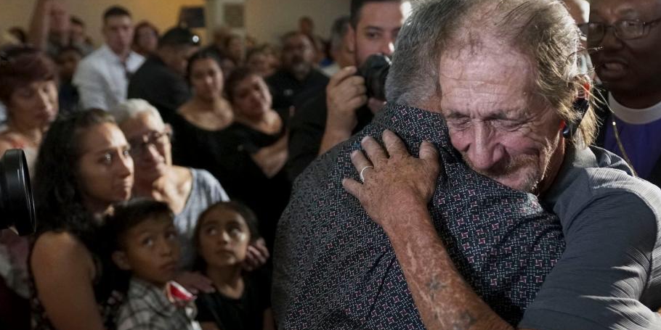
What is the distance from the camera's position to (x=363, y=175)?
3.52ft

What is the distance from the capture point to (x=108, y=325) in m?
2.25

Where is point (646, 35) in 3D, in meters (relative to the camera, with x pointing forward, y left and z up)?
(1.88, -0.73, 0.30)

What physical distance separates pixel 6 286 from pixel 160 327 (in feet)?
1.93

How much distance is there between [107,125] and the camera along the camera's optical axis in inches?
97.1

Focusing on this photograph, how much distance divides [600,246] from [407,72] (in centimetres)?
41

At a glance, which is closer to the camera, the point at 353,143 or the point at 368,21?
the point at 353,143

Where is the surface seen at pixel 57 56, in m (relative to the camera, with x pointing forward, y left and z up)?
(6.89, 2.22, 0.89)

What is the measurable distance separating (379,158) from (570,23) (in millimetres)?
313

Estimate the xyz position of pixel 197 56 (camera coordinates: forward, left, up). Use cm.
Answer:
(444, 70, 57)

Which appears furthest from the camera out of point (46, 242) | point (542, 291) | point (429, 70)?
point (46, 242)

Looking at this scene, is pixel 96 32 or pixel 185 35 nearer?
pixel 185 35

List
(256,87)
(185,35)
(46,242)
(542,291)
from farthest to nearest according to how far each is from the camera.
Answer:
(185,35), (256,87), (46,242), (542,291)

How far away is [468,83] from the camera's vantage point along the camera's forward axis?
1080 millimetres

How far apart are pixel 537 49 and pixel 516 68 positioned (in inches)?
1.4

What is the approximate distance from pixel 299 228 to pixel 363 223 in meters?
0.15

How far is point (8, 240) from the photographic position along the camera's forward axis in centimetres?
256

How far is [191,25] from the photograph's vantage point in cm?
653

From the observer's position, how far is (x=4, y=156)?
113 centimetres

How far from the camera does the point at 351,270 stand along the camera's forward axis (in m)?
1.04

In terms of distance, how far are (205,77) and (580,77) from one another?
126 inches

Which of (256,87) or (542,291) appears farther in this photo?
(256,87)

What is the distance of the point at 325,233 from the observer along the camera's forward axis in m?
1.10
